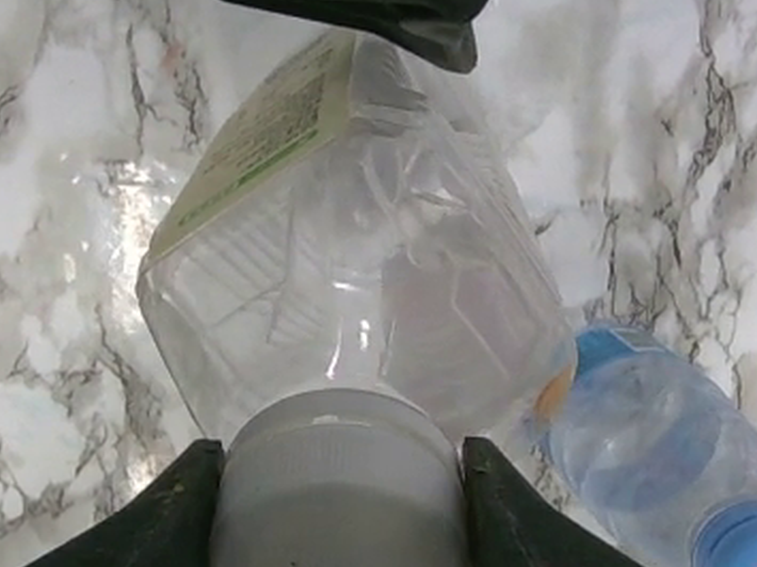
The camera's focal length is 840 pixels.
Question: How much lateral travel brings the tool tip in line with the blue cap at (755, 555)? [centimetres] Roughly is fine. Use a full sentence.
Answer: The left/right displacement of the blue cap at (755, 555) relative to the tool tip is 10 cm to the right.

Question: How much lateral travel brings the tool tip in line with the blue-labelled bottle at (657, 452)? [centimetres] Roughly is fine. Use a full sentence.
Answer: The left/right displacement of the blue-labelled bottle at (657, 452) relative to the tool tip is 9 cm to the right.

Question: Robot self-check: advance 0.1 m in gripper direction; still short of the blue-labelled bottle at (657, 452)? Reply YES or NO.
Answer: NO.

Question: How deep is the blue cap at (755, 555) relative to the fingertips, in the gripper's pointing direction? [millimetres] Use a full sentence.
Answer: Ignoring sideways offset, the blue cap at (755, 555) is ahead of the fingertips along the gripper's pointing direction by 13 mm.

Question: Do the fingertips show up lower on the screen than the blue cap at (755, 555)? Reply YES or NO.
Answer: NO.

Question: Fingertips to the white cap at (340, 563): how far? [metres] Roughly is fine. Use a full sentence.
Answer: Distance from the claw tips to the white cap at (340, 563) is estimated at 0.03 m.

